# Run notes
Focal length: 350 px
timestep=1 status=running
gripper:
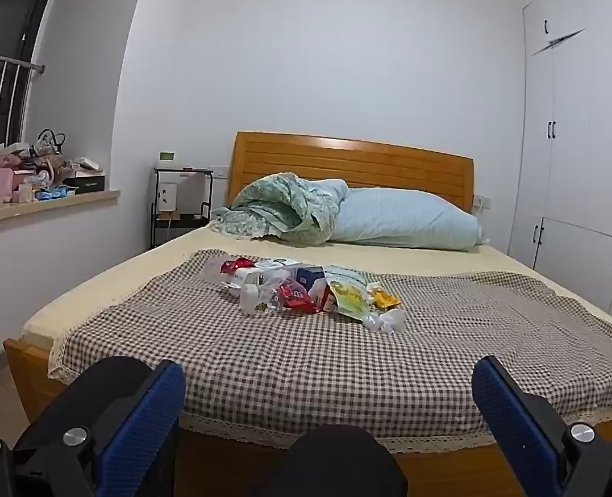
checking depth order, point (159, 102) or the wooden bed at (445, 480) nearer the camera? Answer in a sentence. It looks like the wooden bed at (445, 480) is nearer.
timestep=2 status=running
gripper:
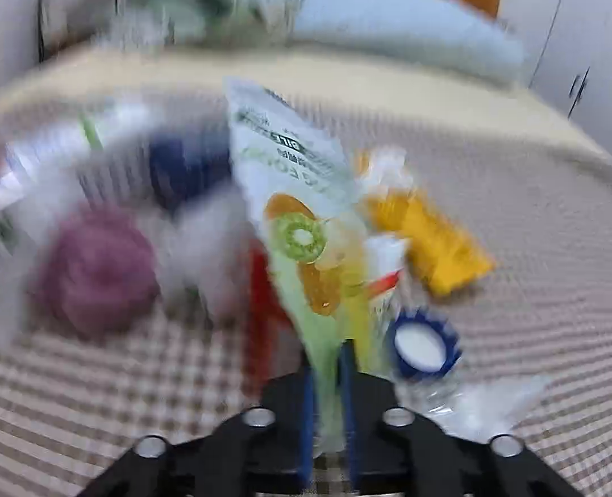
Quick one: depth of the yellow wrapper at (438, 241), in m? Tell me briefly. Estimated at 0.29 m.
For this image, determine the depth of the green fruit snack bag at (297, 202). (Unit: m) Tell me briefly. Approximately 0.13 m.
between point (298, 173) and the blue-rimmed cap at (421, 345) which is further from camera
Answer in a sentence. The blue-rimmed cap at (421, 345) is deeper.
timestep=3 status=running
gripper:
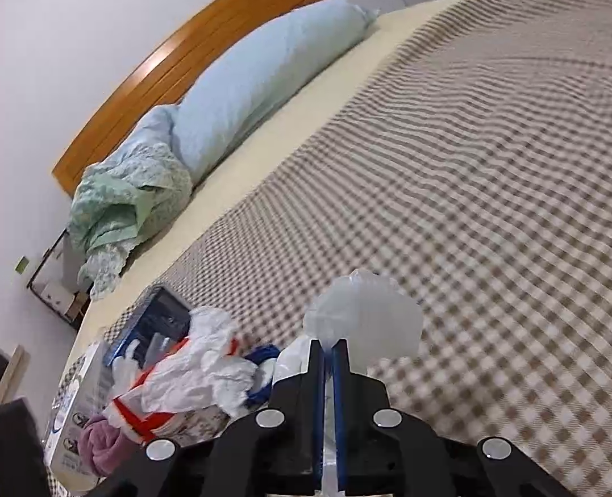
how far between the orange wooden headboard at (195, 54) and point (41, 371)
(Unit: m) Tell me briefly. About 1.77 m apart.
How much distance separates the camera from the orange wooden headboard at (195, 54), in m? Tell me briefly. 1.52 m.
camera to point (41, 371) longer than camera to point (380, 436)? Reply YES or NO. YES
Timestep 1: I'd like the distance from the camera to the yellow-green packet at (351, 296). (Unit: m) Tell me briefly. Looks like 0.79 m.
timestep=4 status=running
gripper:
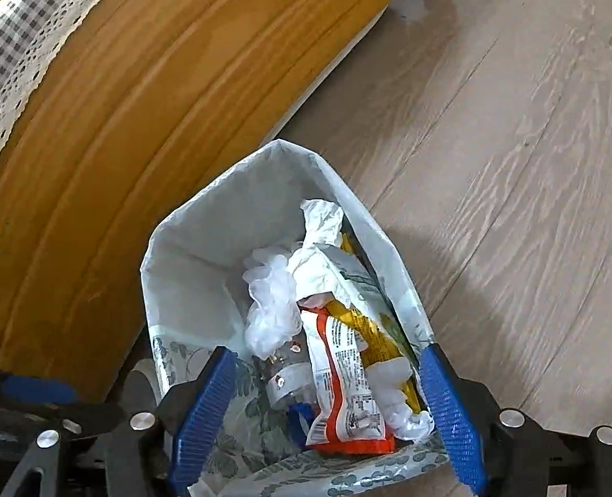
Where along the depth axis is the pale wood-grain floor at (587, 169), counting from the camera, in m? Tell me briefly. Maybe 0.30 m.
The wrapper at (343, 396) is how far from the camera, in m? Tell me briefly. Estimated at 0.28 m.
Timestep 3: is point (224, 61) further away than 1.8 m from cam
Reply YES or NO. NO
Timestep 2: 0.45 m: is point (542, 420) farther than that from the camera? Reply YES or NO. NO
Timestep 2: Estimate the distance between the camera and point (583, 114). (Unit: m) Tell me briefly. Around 1.26 m.
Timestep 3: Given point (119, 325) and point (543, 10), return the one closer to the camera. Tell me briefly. Looks like point (543, 10).
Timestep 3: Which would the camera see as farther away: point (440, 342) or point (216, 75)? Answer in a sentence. Point (216, 75) is deeper.
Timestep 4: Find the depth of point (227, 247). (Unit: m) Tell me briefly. Maybe 0.36 m.
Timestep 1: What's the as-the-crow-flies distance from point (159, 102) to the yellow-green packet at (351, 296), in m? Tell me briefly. About 2.12 m.
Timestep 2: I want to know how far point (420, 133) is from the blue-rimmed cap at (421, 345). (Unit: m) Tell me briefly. Close to 0.42 m.
